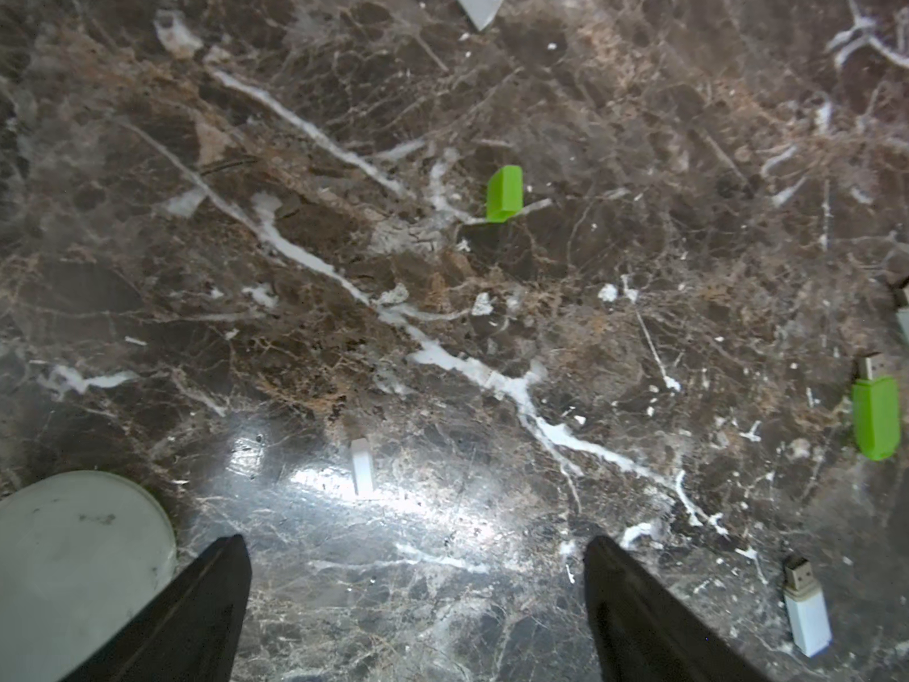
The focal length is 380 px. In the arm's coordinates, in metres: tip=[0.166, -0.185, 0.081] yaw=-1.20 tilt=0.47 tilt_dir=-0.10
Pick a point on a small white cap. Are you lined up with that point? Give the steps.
Small white cap: pixel (361, 466)
Where the gripper would land: (374, 455)
Gap right in the picture ≈ -0.005 m
Gap up in the picture ≈ -0.005 m
Picture right, in the arm's axes = (cos(yaw), sin(yaw)) = (cos(-1.20), sin(-1.20)) = (0.362, -0.932)
Picture up, in the arm's axes = (-sin(yaw), cos(yaw)) = (0.932, 0.362)
Move = gap right · picture right + gap up · picture up = -0.005 · (0.362, -0.932) + (-0.005) · (0.932, 0.362) = (-0.006, 0.003) m
Target = tip + move = (0.166, -0.185) + (-0.006, 0.003) = (0.160, -0.182) m
Length of the move = √((-0.006)² + 0.003²) = 0.007 m
Lined up (within 0.02 m)? 0.007 < 0.02, so yes
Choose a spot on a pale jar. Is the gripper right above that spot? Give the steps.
Pale jar: pixel (19, 578)
Where the gripper would land: (374, 455)
Gap right in the picture ≈ -0.100 m
Gap up in the picture ≈ -0.008 m
Picture right, in the arm's axes = (cos(yaw), sin(yaw)) = (cos(-1.20), sin(-1.20)) = (0.362, -0.932)
Picture up, in the arm's axes = (-sin(yaw), cos(yaw)) = (0.932, 0.362)
Move = gap right · picture right + gap up · picture up = -0.100 · (0.362, -0.932) + (-0.008) · (0.932, 0.362) = (-0.044, 0.090) m
Target = tip + move = (0.166, -0.185) + (-0.044, 0.090) = (0.122, -0.095) m
Length of the move = √((-0.044)² + 0.090²) = 0.100 m
Lined up (within 0.02 m)? 0.100 ≥ 0.02, so no
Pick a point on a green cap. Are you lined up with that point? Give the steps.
Green cap: pixel (504, 194)
Where the gripper would land: (374, 455)
Gap right in the picture ≈ 0.050 m
Gap up in the picture ≈ 0.100 m
Picture right, in the arm's axes = (cos(yaw), sin(yaw)) = (cos(-1.20), sin(-1.20)) = (0.362, -0.932)
Picture up, in the arm's axes = (-sin(yaw), cos(yaw)) = (0.932, 0.362)
Move = gap right · picture right + gap up · picture up = 0.050 · (0.362, -0.932) + 0.100 · (0.932, 0.362) = (0.111, -0.010) m
Target = tip + move = (0.166, -0.185) + (0.111, -0.010) = (0.277, -0.195) m
Length of the move = √(0.111² + (-0.010)²) = 0.111 m
Lined up (within 0.02 m)? 0.111 ≥ 0.02, so no
